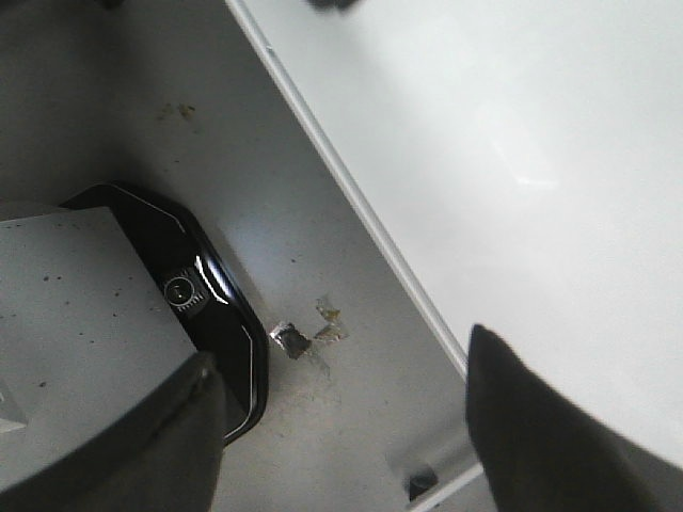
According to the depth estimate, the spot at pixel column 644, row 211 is 26.2 centimetres from the camera.
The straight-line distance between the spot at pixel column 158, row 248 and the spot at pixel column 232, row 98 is 35.7 centimetres.
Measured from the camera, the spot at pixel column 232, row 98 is 107.4 centimetres away.
